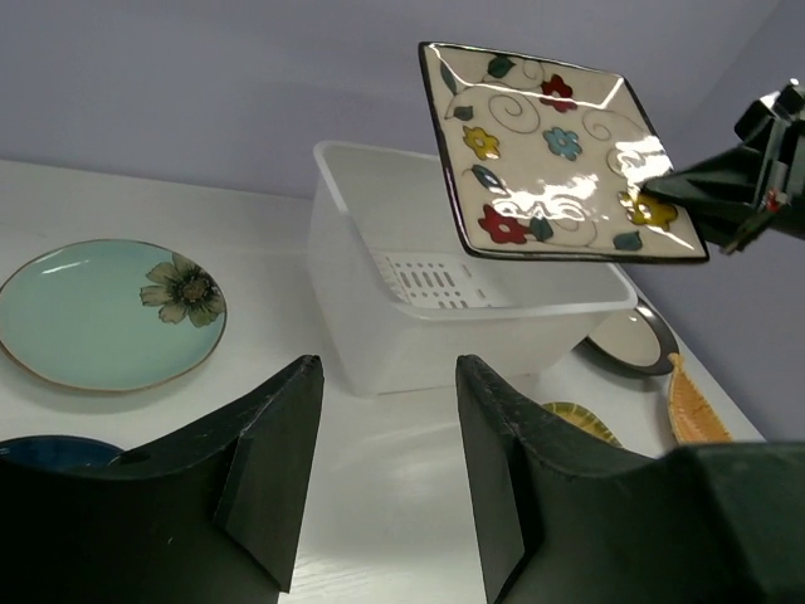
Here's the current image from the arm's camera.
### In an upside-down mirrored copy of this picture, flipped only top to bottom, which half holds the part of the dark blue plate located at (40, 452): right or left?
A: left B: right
A

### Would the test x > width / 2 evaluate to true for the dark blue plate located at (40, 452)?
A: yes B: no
B

